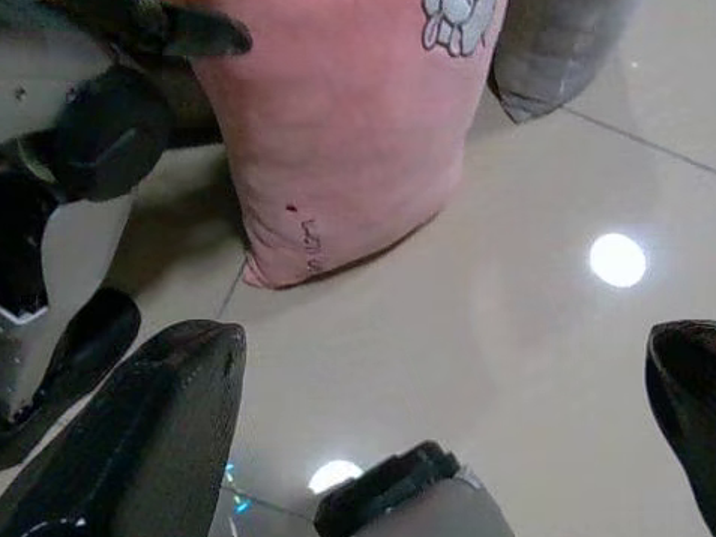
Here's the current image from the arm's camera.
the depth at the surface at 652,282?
678 mm
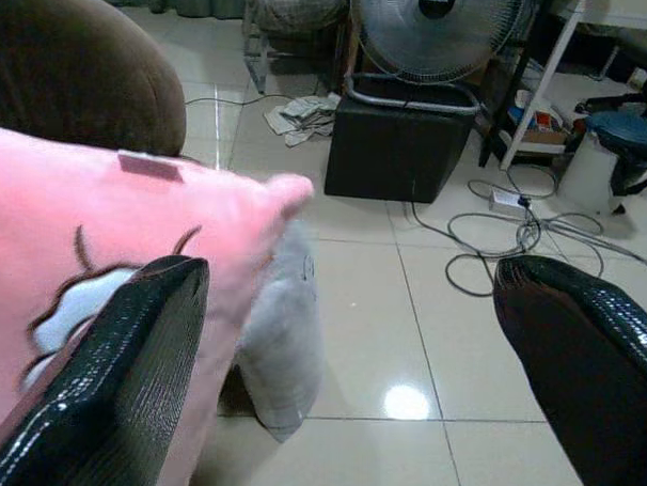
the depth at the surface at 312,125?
1711 mm
